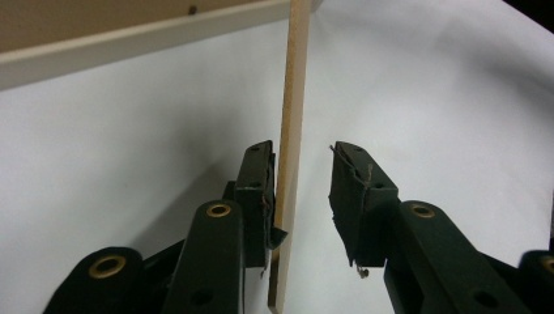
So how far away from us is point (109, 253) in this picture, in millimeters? 61 millimeters
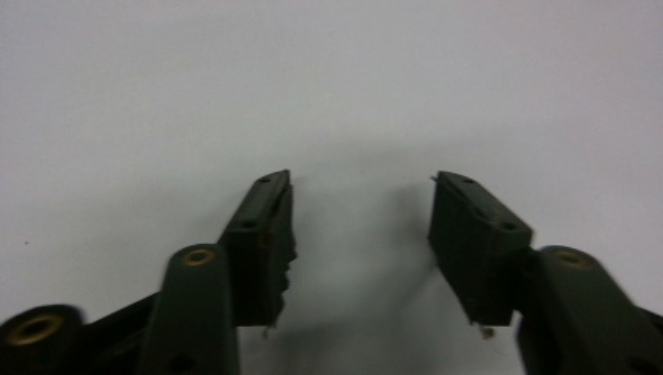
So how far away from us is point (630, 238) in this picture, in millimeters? 139 millimeters
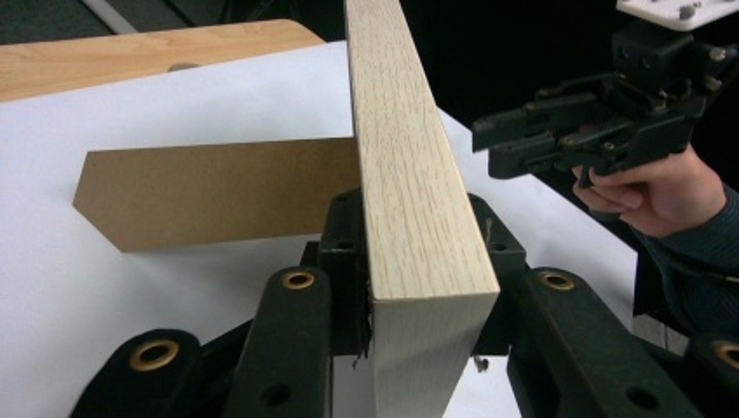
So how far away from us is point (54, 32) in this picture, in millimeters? 1203 millimeters
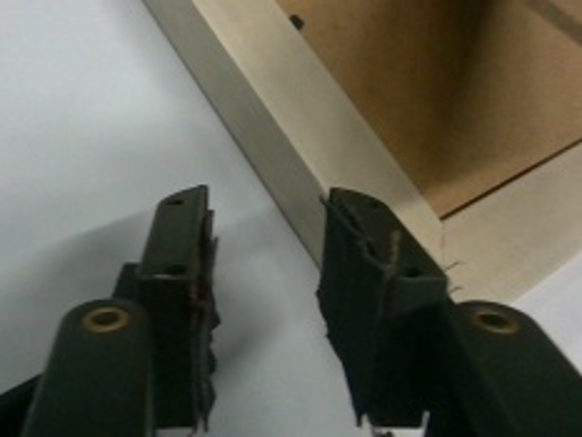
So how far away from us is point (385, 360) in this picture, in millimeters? 82 millimeters
